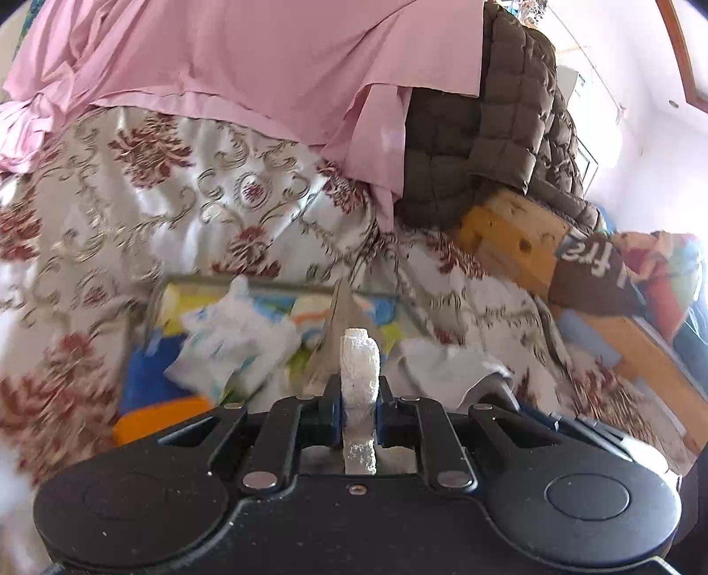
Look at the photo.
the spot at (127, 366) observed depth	26.1 cm.
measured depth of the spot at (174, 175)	41.9 cm.
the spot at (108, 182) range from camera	34.7 cm.
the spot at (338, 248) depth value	54.1 cm.
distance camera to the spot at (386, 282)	59.6 cm.
